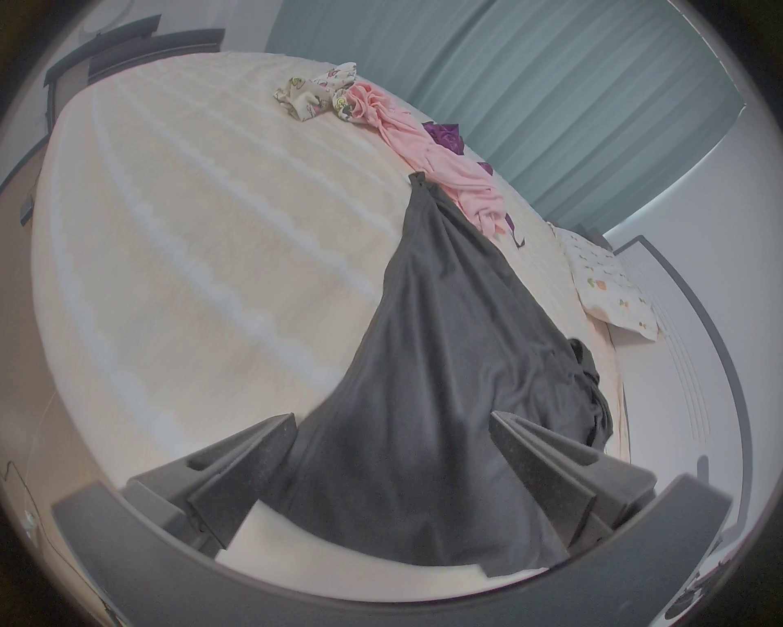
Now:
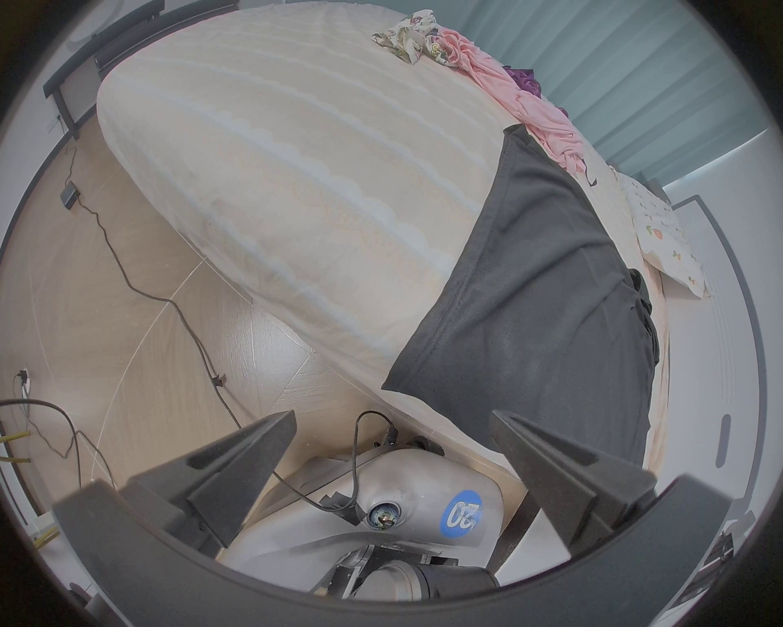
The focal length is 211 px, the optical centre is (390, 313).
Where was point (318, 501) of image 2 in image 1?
out of view
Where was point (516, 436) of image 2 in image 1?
on the gripper
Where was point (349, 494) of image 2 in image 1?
out of view
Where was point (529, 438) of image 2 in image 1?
on the gripper
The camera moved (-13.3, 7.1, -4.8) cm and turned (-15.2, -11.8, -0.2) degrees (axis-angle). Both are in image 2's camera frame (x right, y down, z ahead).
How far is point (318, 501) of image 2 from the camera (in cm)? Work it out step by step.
Same point in image 1: out of view, so can't triangulate
Depth ≈ 24.1 cm
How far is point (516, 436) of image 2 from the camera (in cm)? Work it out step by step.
Same point in image 1: it moves with the camera, so can't triangulate
Depth ≈ 6.8 cm
